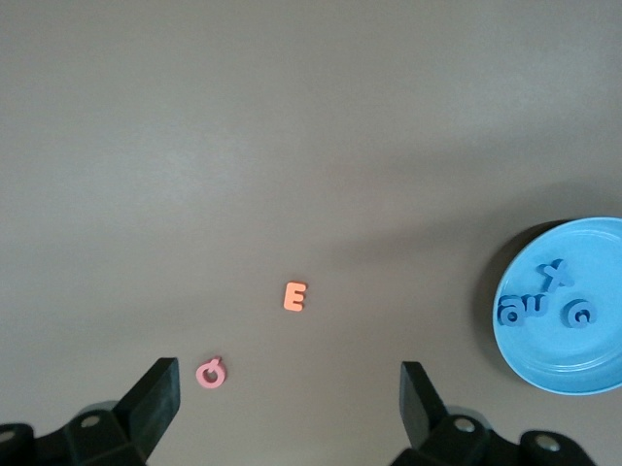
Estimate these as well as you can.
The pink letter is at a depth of 17.1 inches.
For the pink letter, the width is 1.4 inches.
